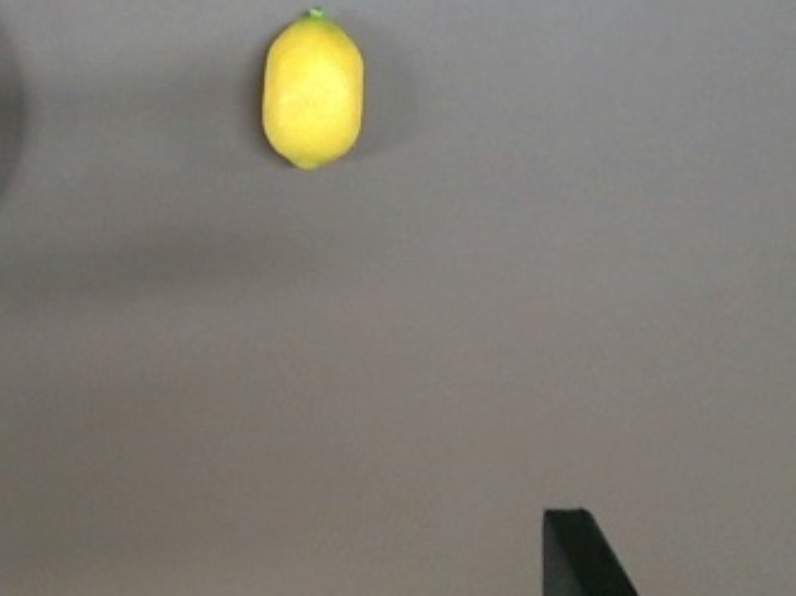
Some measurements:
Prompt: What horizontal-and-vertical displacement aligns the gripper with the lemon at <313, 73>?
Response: 0.004 metres right and 0.081 metres up.

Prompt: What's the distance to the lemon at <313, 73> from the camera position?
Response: 0.520 metres.

